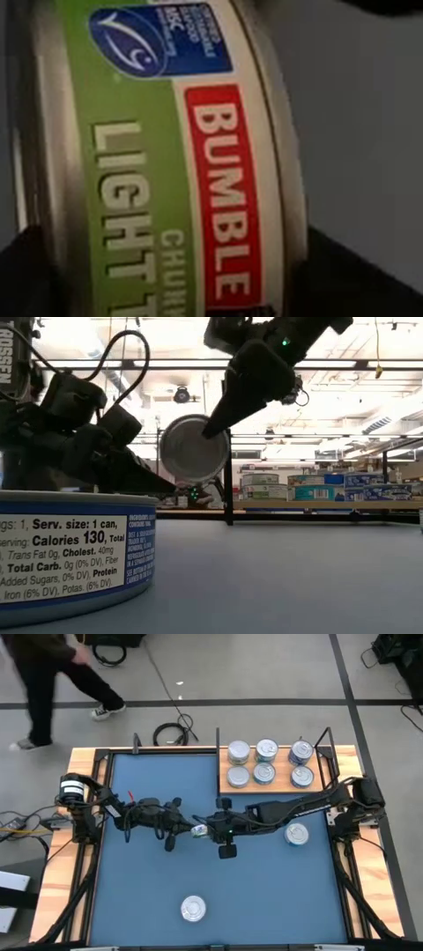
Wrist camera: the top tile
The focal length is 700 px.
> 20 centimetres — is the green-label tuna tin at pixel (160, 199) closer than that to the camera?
yes
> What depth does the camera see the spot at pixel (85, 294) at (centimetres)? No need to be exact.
9 centimetres
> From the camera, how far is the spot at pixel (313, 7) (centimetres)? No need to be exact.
31 centimetres
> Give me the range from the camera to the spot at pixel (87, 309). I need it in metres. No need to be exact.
0.09 metres
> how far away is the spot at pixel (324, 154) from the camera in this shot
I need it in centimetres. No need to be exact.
29 centimetres
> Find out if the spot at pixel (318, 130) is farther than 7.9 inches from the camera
yes
